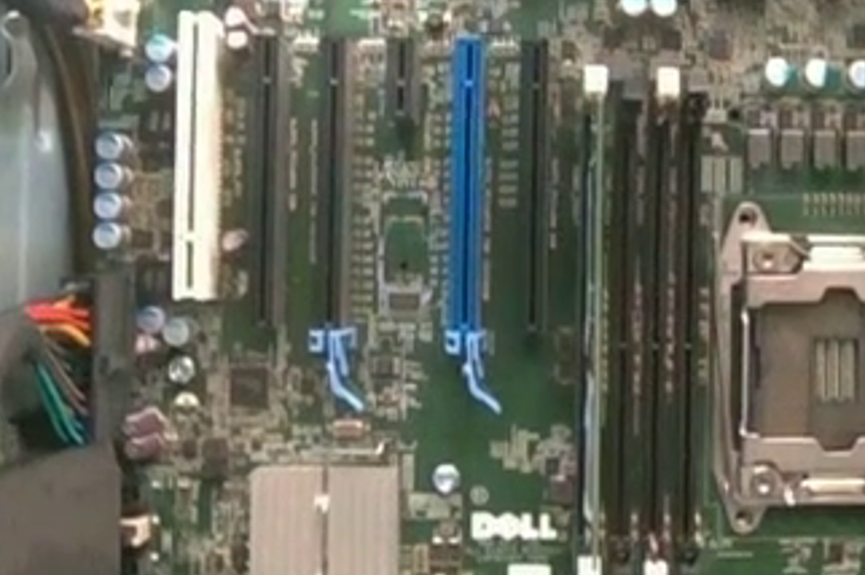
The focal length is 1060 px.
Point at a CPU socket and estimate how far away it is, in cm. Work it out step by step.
Pixel: (831, 334)
Edge pixels: (835, 235), (835, 503)
Apparent size = 503 - 235 = 268 px
Real size ≈ 8.5 cm
Depth = focal length · real size / apparent size = 1060 · 8.5 / 268 = 33.6 cm
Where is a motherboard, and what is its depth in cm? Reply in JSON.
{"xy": [554, 240], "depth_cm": 33.6}
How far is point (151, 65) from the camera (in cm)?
32.9
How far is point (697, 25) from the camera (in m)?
0.34
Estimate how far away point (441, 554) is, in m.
0.33
